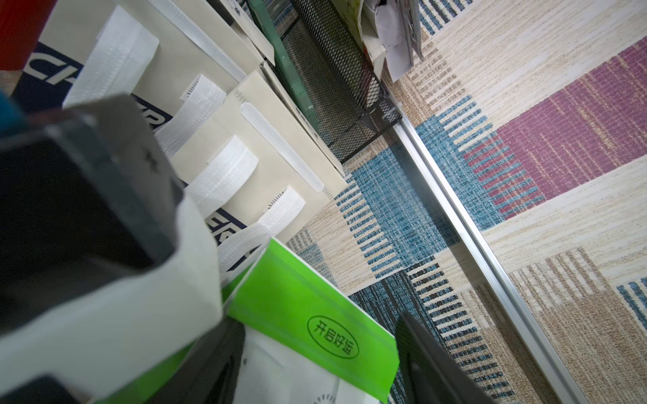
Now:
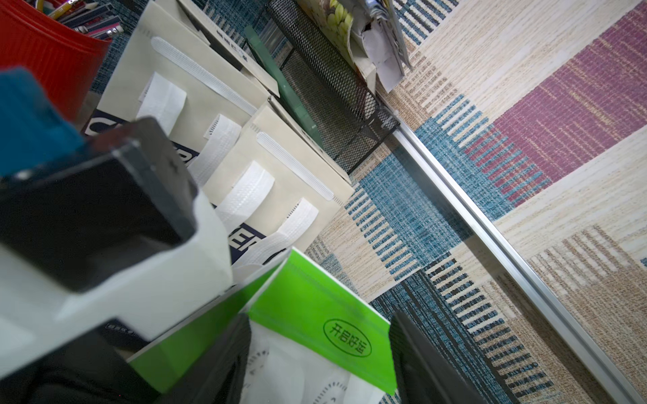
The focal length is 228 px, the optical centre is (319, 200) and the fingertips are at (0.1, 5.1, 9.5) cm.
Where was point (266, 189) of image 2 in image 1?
[247, 171]
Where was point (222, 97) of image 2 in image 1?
[204, 53]
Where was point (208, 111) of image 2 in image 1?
[187, 68]
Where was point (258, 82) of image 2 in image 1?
[251, 43]
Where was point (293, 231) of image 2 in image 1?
[275, 222]
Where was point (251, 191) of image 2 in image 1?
[230, 171]
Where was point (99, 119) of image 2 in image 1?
[43, 56]
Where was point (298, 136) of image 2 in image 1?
[291, 114]
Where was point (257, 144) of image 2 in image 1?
[241, 116]
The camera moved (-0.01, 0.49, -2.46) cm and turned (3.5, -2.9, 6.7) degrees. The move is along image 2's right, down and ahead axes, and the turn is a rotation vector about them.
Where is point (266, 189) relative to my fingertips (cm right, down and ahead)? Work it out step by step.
Same point in image 1: (247, 171)
Lens distortion: small
Without the rotation = (247, 171) rotated by (-3.5, 2.9, -6.7) degrees = (258, 193)
Shift in x = 258 - 266 = -8 px, too small to triangulate
Depth by eye ≈ 19.3 cm
Right of the camera ≈ -4.6 cm
Down from the camera ≈ -0.8 cm
Offset = (right, down, depth) - fingertips = (-4.6, -0.8, 19.3) - (0.1, 5.1, 9.5) = (-4.7, -5.9, 9.8) cm
Between the fingers? no
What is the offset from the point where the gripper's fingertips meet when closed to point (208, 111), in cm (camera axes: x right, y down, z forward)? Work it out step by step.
Same point in image 1: (187, 68)
Lens distortion: small, but non-square pixels can throw off triangulation
Depth by eye ≈ 21.4 cm
Right of the camera ≈ -10.5 cm
Down from the camera ≈ -7.8 cm
Offset = (right, down, depth) - fingertips = (-10.5, -7.8, 21.4) - (0.1, 5.1, 9.5) = (-10.6, -12.9, 11.9) cm
Between the fingers? no
